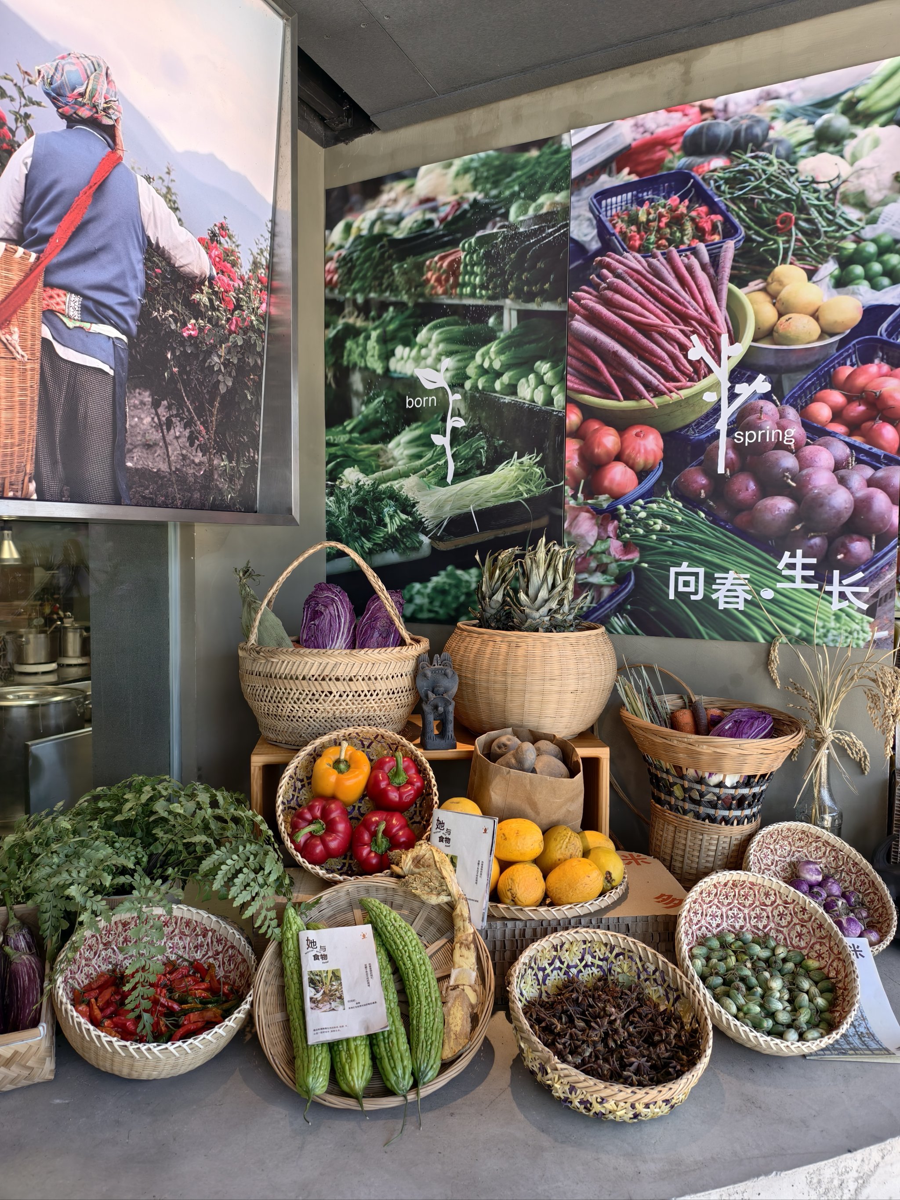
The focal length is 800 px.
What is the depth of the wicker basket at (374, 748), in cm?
127.5
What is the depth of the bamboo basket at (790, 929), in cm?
116.0
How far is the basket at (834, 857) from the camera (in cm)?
137.4
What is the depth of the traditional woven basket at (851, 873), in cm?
137.4
